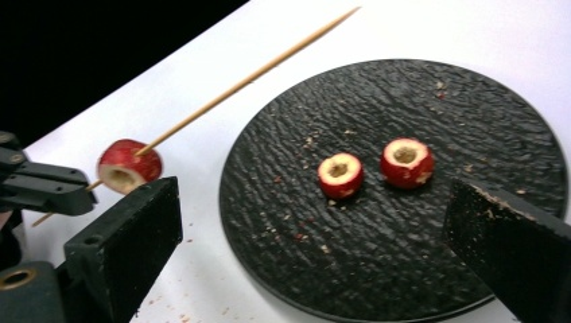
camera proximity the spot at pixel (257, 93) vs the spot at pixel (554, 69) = spot at pixel (554, 69)
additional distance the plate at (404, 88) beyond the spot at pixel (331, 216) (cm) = 4
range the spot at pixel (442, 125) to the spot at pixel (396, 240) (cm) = 9
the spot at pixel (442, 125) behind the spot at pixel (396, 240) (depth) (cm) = 4
